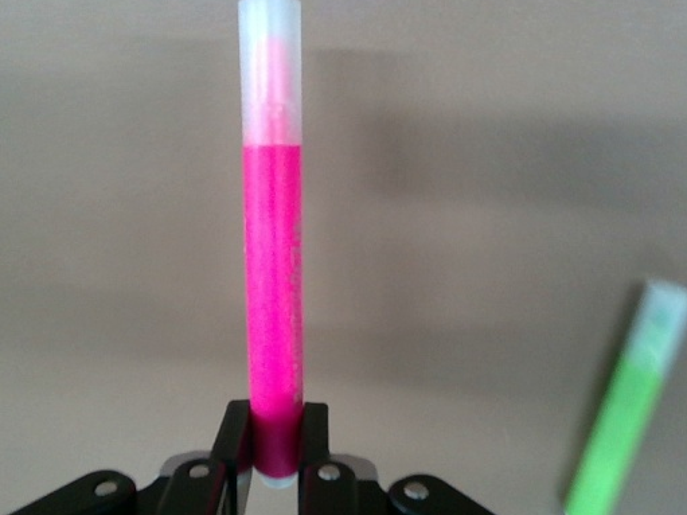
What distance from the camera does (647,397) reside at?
0.23m

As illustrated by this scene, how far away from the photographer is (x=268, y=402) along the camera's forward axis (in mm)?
138

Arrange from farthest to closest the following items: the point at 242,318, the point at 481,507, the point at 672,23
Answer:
the point at 242,318
the point at 672,23
the point at 481,507

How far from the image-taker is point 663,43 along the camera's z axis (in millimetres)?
182

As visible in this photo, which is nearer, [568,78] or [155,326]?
[568,78]

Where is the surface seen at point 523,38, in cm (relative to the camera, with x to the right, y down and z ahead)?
(6.3, -7.6, 18.2)

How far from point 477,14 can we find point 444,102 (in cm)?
3.1

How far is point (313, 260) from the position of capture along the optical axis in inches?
8.46

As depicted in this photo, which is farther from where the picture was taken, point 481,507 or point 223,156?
point 223,156

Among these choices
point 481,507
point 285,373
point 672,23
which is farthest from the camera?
point 672,23

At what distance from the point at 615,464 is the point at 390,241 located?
0.15 m

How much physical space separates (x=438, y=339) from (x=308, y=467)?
11.9 centimetres

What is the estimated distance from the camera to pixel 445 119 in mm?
193

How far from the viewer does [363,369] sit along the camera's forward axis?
235 mm

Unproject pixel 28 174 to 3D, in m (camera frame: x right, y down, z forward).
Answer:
(-0.128, -0.034, 0.203)

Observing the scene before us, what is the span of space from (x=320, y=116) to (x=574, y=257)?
0.12 m

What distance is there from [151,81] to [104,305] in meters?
0.10

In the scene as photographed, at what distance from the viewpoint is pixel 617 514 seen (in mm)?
264

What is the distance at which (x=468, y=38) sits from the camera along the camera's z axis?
0.598 feet

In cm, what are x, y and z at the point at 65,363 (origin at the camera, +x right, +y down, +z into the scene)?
(-13.1, 5.0, 23.8)

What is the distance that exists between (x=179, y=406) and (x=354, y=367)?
8.7 centimetres

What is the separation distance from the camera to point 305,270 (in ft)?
0.71
